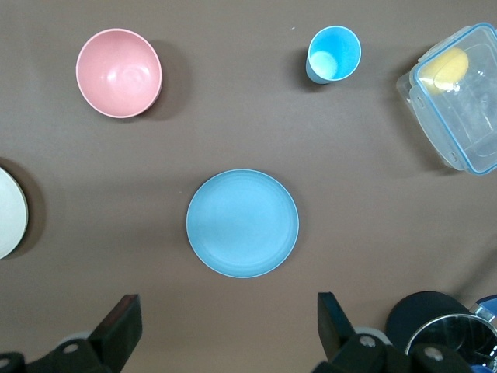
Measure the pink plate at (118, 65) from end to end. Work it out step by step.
Physical size ≈ 13.7 cm
Endpoints: (119, 29), (119, 117)
Size in the image = 117 - 29 = 88 px
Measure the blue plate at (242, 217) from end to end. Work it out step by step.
Physical size ≈ 20.3 cm
Endpoints: (186, 223), (298, 223)
Size in the image = 298 - 186 = 112 px
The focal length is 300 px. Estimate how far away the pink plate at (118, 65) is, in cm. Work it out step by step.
Depth = focal length · physical size / size in the image = 300 · 13.7 / 88 = 46.7 cm
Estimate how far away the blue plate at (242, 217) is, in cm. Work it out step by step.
Depth = focal length · physical size / size in the image = 300 · 20.3 / 112 = 54.4 cm
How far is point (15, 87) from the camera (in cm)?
52.4
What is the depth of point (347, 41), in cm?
44.2
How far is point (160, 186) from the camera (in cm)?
54.6
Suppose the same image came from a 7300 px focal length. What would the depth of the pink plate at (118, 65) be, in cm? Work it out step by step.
Depth = focal length · physical size / size in the image = 7300 · 13.7 / 88 = 1136.5 cm
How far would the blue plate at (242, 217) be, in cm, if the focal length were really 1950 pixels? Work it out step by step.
Depth = focal length · physical size / size in the image = 1950 · 20.3 / 112 = 353.4 cm
